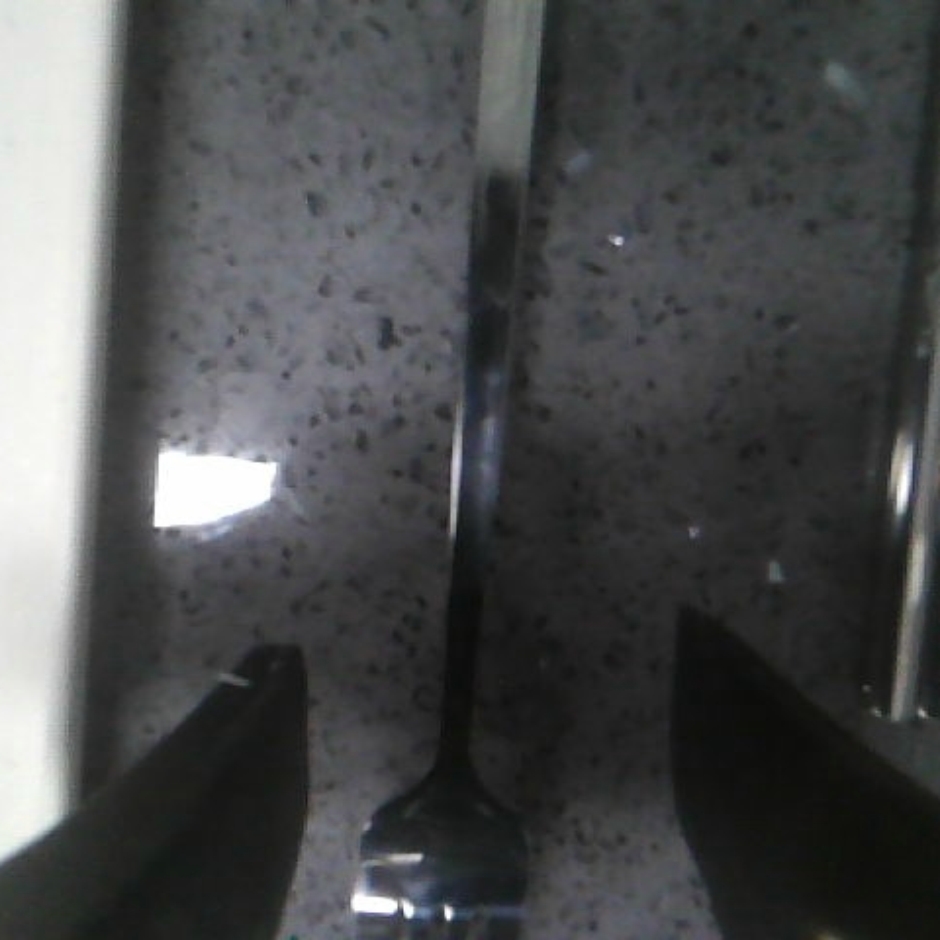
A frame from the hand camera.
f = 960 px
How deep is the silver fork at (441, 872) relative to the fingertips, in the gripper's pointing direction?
9mm.

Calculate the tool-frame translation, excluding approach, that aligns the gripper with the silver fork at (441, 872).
8mm left; 33mm down.

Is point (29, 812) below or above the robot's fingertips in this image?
Below.

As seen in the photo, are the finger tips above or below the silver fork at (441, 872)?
Above.

